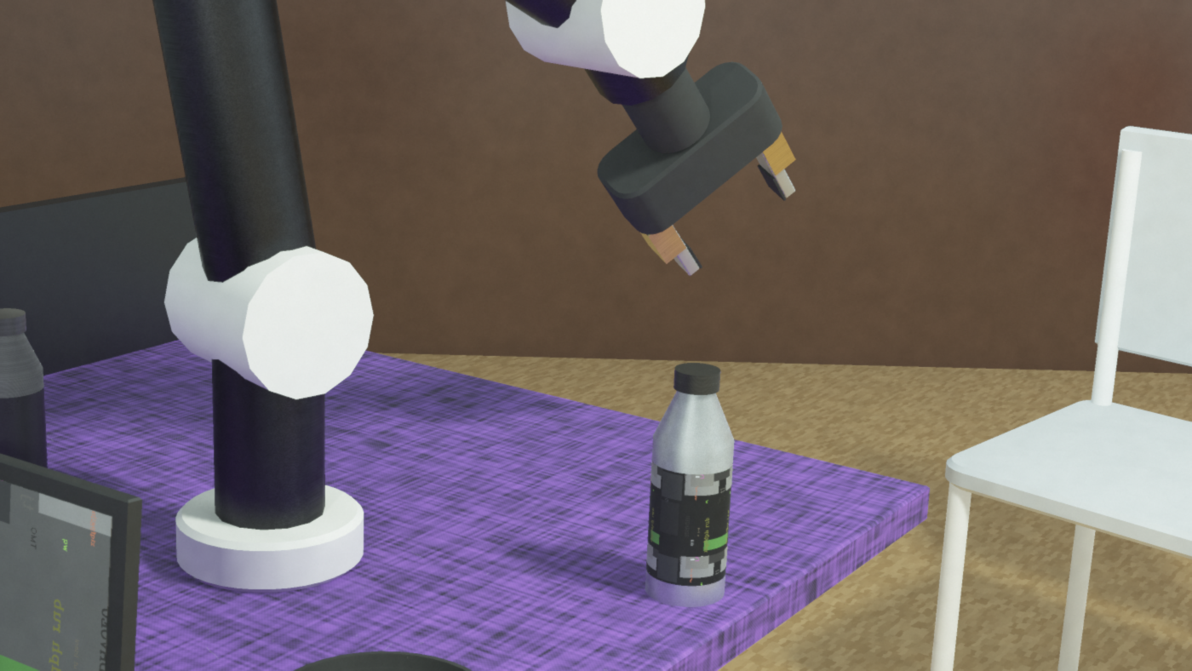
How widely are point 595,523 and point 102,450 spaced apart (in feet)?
1.358

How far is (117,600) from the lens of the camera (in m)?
0.717

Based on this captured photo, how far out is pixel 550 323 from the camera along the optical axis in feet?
13.547

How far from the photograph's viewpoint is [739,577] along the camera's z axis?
1.161 meters

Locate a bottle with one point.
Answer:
[690, 493]

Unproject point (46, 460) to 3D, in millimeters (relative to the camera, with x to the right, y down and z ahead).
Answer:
(-409, 93, 1252)

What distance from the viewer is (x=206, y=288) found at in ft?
3.554

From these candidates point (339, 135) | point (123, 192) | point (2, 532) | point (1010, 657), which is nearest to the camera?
point (2, 532)

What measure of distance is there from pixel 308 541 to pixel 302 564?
1.6cm

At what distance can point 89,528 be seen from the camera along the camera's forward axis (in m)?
0.721

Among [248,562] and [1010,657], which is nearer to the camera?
[248,562]

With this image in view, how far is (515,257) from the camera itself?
13.390ft

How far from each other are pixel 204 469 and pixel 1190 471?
1321mm

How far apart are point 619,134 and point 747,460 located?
2.682m

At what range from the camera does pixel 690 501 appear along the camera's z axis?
1.091 metres

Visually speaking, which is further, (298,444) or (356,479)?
(356,479)

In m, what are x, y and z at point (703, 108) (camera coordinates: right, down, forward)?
(0.081, -0.171, 1.271)

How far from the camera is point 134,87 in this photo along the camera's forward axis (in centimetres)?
393.0
